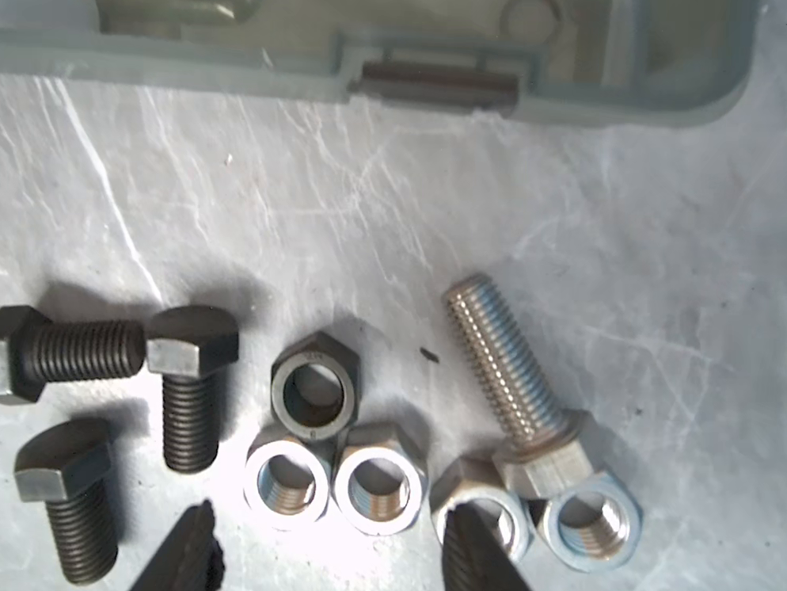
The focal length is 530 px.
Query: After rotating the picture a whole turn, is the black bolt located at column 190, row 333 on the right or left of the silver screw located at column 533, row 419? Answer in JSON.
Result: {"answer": "left"}
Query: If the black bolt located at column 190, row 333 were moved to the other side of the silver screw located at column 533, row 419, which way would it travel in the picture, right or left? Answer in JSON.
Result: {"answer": "right"}
